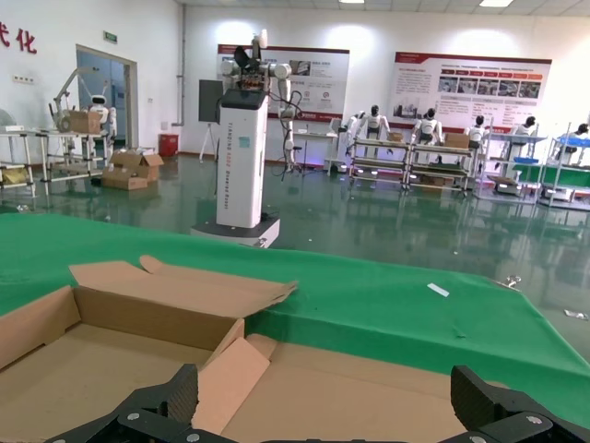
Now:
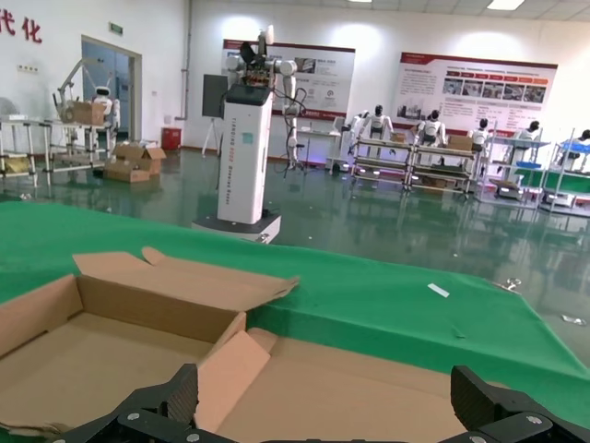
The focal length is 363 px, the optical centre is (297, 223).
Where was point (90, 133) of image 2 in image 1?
[87, 142]
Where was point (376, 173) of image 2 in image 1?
[374, 173]
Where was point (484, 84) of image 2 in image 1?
[479, 81]
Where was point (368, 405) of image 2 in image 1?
[369, 409]
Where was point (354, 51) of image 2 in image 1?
[348, 52]
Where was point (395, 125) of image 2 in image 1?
[391, 124]
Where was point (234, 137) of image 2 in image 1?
[231, 142]
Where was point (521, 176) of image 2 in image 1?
[519, 172]
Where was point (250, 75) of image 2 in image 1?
[245, 79]
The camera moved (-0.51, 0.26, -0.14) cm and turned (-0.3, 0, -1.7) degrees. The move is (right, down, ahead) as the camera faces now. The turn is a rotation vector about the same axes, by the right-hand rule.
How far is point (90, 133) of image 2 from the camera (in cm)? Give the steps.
In image 1: (87, 142)
Lens distortion: small
Corrected for the turn = (87, 142) rotated by (0.3, 0, 1.7) degrees = (89, 134)
Disparity in x = 89 − 90 = -1 px, too small to triangulate
Estimated depth ≈ 496.9 cm
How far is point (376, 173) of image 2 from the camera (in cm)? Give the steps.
In image 1: (374, 173)
Lens distortion: small
Corrected for the turn = (374, 173) rotated by (0.3, 0, 1.7) degrees = (376, 173)
Disparity in x = 376 − 376 = 0 px, too small to triangulate
Estimated depth ≈ 608.8 cm
